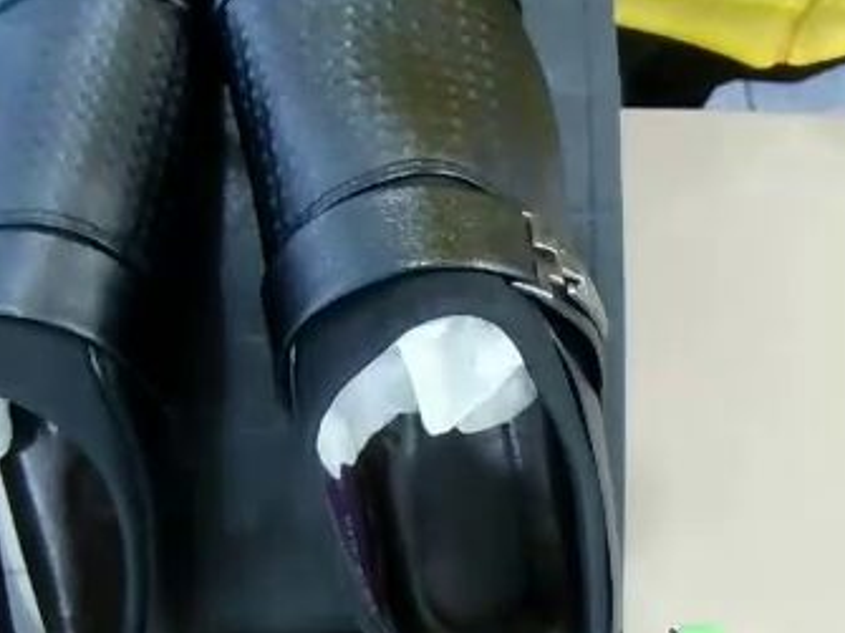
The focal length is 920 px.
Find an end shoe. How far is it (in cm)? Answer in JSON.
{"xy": [414, 276], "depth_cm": 18.1}
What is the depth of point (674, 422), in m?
0.363
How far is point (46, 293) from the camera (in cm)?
18.9
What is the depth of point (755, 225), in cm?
36.5
